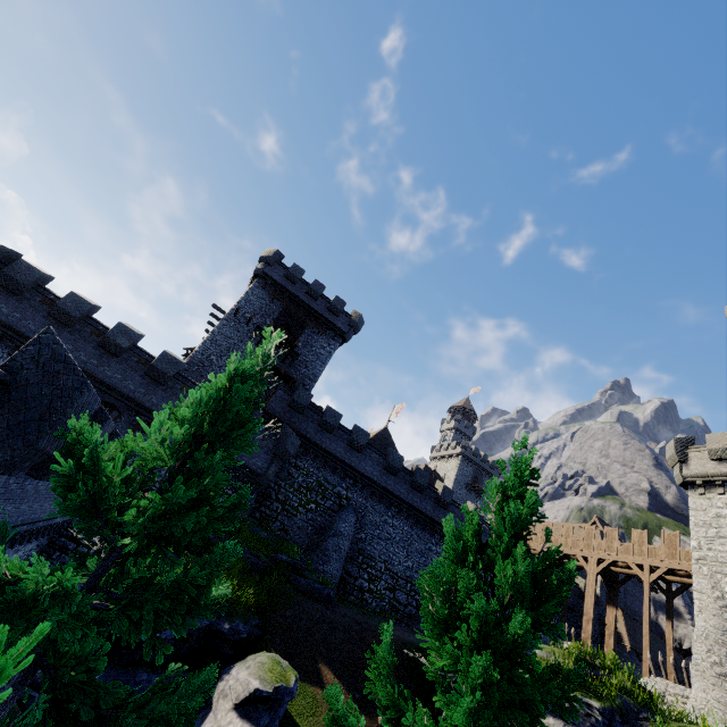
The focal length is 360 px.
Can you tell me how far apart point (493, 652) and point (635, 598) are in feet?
167

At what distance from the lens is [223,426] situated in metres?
6.37

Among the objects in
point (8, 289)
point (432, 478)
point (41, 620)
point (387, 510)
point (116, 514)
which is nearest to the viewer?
point (41, 620)

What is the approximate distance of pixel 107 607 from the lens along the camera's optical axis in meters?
5.54

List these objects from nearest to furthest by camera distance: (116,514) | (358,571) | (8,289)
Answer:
(116,514) → (8,289) → (358,571)

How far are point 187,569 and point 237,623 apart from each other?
1129 centimetres

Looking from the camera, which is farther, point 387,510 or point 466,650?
point 387,510

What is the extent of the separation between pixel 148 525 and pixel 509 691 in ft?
17.4

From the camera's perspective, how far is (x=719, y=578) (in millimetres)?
20812

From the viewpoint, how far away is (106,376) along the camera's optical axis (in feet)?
70.2

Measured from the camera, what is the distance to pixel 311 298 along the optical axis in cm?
3528

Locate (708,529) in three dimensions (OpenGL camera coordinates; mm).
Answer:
(21355, -10308, -22516)

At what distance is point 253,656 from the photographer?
39.4 ft

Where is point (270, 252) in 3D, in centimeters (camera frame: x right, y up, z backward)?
(-874, 1045, -3431)

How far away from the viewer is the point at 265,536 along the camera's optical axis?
2278 cm

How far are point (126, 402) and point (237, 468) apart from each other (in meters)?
7.65

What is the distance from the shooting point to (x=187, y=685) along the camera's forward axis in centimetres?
473

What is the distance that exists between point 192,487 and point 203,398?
1.43 metres

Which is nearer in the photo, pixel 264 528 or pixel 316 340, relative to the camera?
pixel 264 528

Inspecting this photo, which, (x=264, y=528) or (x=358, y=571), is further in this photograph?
(x=358, y=571)

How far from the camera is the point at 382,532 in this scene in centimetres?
3000

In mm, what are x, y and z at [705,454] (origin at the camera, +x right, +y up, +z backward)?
(23157, -6183, -24578)

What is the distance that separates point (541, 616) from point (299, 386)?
994 inches
